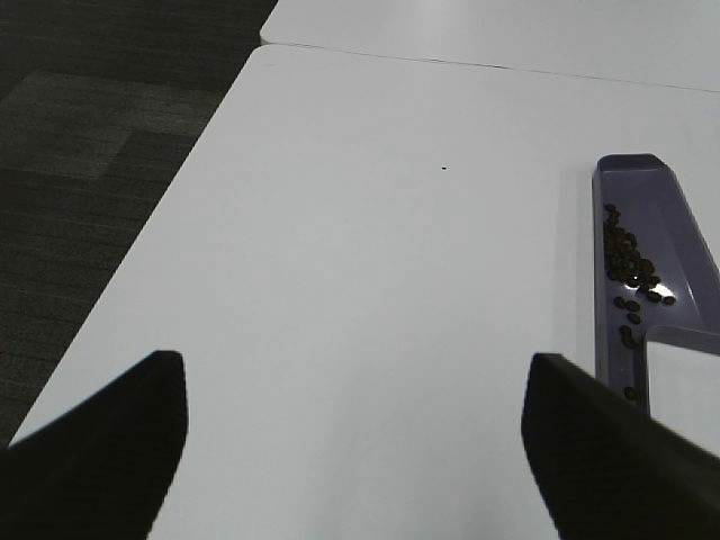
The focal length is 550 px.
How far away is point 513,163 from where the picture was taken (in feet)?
1.814

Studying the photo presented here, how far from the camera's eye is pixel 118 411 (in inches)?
3.53

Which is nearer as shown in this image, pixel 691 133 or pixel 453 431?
pixel 453 431

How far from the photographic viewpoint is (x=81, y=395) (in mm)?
386

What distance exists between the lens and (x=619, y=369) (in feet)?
1.333

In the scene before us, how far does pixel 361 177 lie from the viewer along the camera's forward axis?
1.761 feet

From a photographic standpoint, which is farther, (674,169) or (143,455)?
(674,169)

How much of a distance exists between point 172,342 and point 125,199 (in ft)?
4.217

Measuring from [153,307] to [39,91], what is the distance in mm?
1833

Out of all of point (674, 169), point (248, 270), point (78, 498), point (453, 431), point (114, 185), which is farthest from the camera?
point (114, 185)

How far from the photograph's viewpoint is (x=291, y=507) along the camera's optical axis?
339 mm

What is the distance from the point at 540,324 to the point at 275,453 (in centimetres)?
22.0

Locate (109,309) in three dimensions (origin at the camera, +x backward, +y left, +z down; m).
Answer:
(-0.433, 0.192, 0.050)

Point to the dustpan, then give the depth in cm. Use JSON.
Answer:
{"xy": [674, 219], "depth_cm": 50.0}

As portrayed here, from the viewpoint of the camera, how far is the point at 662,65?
0.676 m

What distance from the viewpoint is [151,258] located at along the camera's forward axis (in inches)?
18.38

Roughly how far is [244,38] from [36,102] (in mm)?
766

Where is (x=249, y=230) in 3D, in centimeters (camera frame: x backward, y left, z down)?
(-48.9, 9.6, -1.4)
